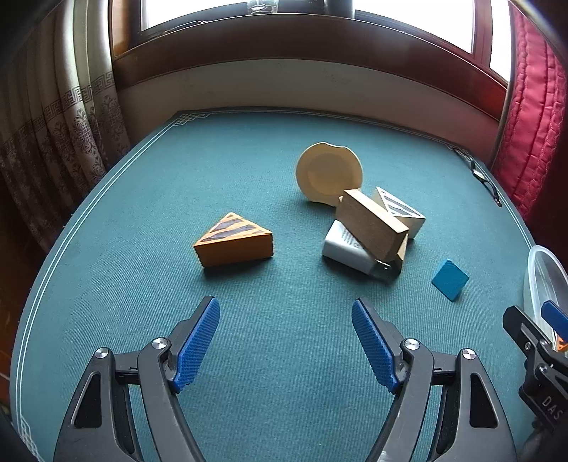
- Depth estimate for the surface at [193, 138], please. [cm] Reply in plain English.
- The depth at the surface at [193, 138] is 33.5 centimetres.
- The surface at [385, 328]: more than 20 centimetres from the lens or not? Answer yes or no.
- no
- Is the distance from the camera to the surface at [463, 248] smaller than the distance from the camera to the surface at [340, 80]? Answer yes or no.
- yes
- how far the surface at [385, 328] from the surface at [205, 322]
[cm] Reply in plain English.
- The Euclidean distance from the surface at [385, 328] to the surface at [205, 322] measures 8.3 centimetres.
- For this image, determine the depth of the surface at [205, 322]. [cm] Reply in plain English.
- Looking through the camera, the surface at [205, 322] is about 9.5 centimetres away.
- Checking: how far is the surface at [327, 64] from my camera right now in cm? Reply in plain English.
- The distance from the camera to the surface at [327, 64] is 34.3 centimetres.
- Find the distance between the surface at [463, 248] and the surface at [193, 138]. [cm] Reply in plain English.
- The vector from the surface at [463, 248] to the surface at [193, 138] has a length of 43.7 centimetres.
- The surface at [384, 301] — depth in cm? Reply in plain English.
- The surface at [384, 301] has a depth from the camera of 15.5 centimetres.
